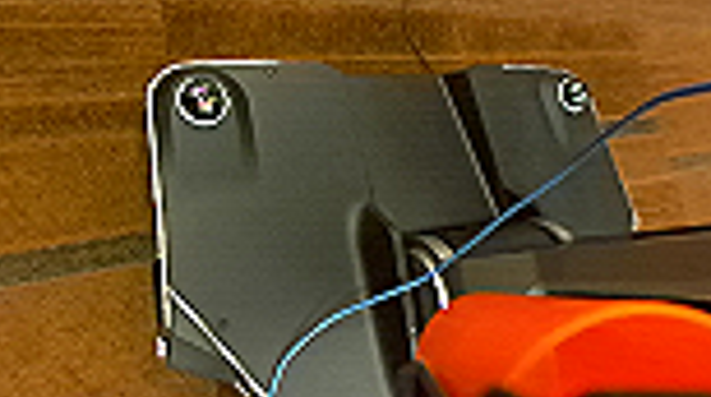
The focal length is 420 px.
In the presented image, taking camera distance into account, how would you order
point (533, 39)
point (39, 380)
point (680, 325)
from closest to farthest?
point (680, 325), point (39, 380), point (533, 39)

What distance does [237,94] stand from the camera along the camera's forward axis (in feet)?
1.551

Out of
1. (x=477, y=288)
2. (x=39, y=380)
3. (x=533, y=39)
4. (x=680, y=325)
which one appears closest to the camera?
(x=680, y=325)

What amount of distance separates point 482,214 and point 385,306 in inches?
8.49

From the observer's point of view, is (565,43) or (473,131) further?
(565,43)

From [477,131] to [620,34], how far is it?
89.3 cm

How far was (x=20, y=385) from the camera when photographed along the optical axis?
57.9cm

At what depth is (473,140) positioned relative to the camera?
597 mm

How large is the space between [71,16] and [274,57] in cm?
33.0

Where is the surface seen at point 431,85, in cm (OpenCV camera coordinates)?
(11.4, -16.9, 62.8)

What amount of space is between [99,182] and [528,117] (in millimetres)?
665

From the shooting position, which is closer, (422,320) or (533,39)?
(422,320)

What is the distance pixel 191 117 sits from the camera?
443 millimetres

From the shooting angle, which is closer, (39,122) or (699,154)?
(39,122)

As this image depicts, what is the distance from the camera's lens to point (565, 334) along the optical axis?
9.9 cm

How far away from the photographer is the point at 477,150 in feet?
1.935

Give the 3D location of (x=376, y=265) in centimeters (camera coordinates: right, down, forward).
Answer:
(2.2, 7.1, 44.3)

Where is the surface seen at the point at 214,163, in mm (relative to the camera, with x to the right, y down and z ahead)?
(-148, -36, 443)

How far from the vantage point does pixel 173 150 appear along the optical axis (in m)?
0.433

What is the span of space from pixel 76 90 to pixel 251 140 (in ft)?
1.334

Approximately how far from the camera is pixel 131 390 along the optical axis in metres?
0.619

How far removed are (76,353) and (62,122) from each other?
351 mm

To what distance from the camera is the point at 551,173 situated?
1.961ft
